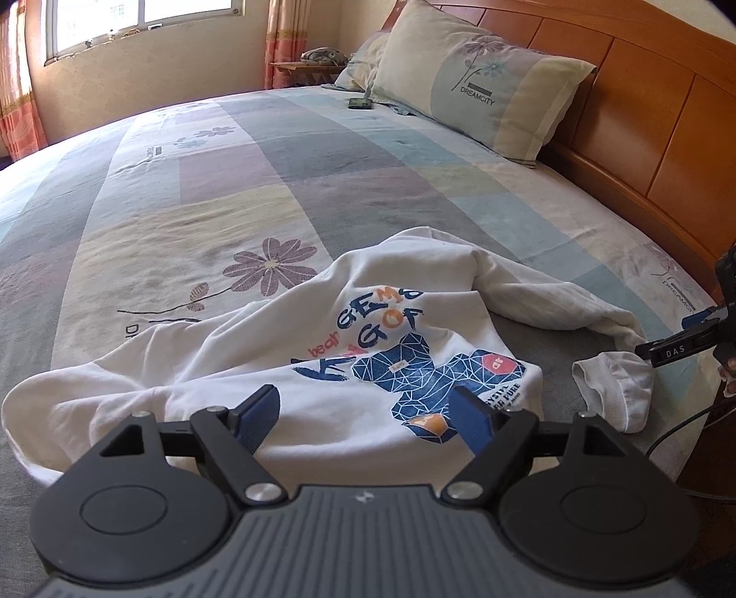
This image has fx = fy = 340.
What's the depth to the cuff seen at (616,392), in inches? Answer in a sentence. In camera coordinates, the cuff seen at (616,392) has a depth of 10.5 inches.
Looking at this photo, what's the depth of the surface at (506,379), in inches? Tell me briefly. The surface at (506,379) sits 8.3 inches from the camera.
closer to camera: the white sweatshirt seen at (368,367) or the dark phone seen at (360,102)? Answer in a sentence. When the white sweatshirt seen at (368,367) and the dark phone seen at (360,102) are compared by distance to the camera, the closer is the white sweatshirt.
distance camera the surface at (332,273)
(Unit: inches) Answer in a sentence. The surface at (332,273) lies at roughly 12.8 inches from the camera.
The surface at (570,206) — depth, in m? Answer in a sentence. The camera is separated from the surface at (570,206) by 0.614 metres.
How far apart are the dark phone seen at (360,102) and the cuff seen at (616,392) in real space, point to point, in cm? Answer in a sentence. distance from the dark phone seen at (360,102) to the cuff seen at (616,392) is roughly 114.7 centimetres
